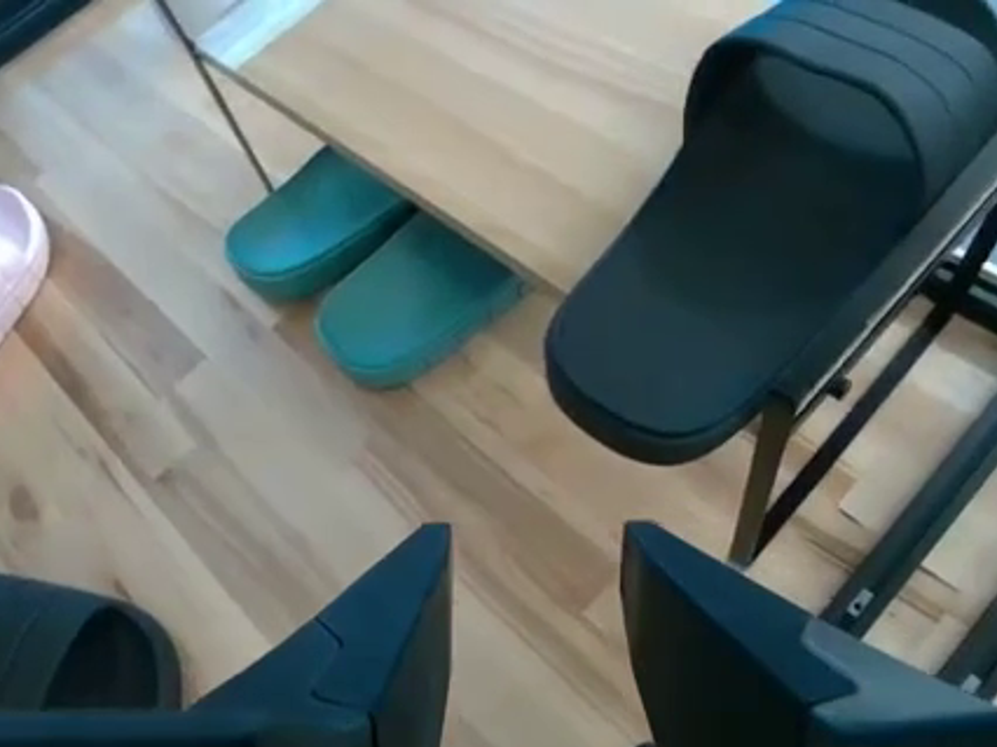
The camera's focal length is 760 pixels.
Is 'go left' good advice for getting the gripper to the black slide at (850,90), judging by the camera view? No
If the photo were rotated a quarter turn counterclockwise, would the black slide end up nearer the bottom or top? Top
